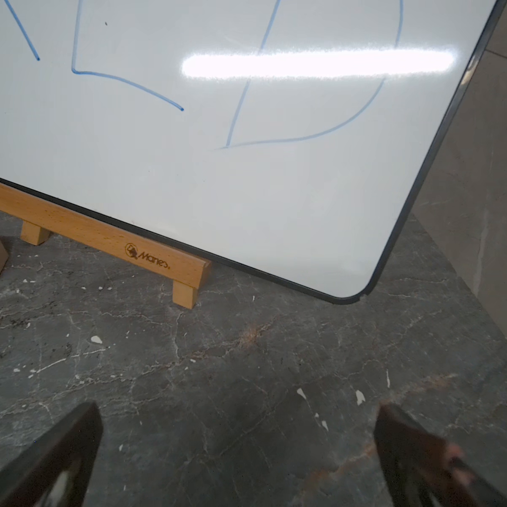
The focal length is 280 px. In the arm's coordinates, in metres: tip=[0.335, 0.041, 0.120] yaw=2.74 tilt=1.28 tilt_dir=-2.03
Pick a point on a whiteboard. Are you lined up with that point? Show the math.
Whiteboard: pixel (238, 127)
Where the gripper would land, going straight down: (213, 485)
Error right in the image ~ -0.009 m (measured parallel to the ground, though from here the point appears right of the landing spot)
Error up in the image ~ 0.165 m
Image right, in the arm's axes = (cos(yaw), sin(yaw)) = (cos(2.74), sin(2.74)) = (-0.920, 0.391)
Image up, in the arm's axes = (-sin(yaw), cos(yaw)) = (-0.391, -0.920)
Move = error right * image right + error up * image up = -0.009 * (-0.920, 0.391) + 0.165 * (-0.391, -0.920) = (-0.056, -0.155) m
Goal = tip + move = (0.335, 0.041) + (-0.056, -0.155) = (0.279, -0.114) m
Distance to move = sqrt((-0.056)**2 + (-0.155)**2) = 0.165 m
Lined up (within 0.02 m)? 0.165 >= 0.02, so no
